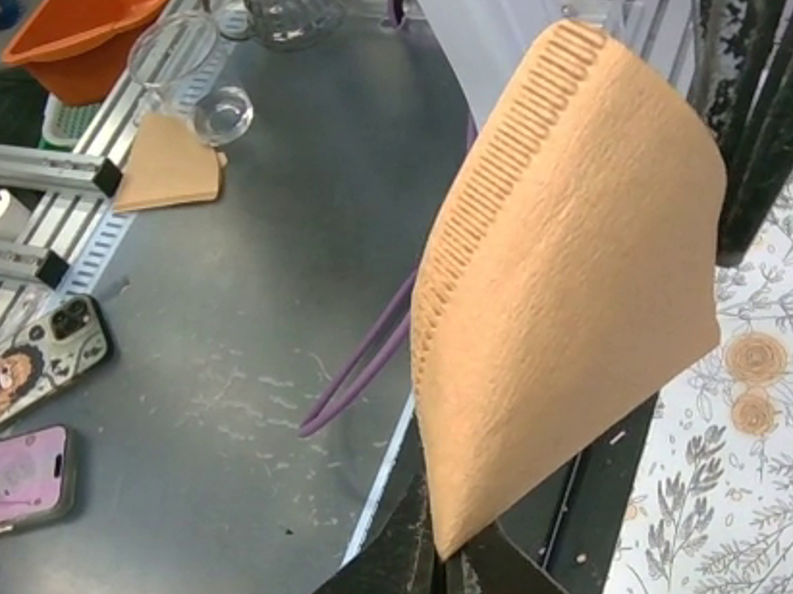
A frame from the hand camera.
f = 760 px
In real life, the brown paper coffee filter at (564, 299) is about 6 centimeters long.
distance from the brown paper coffee filter at (564, 299) to the orange bin at (76, 41) is roughly 124 centimeters
The depth at the orange bin at (76, 41) is 108 centimeters.
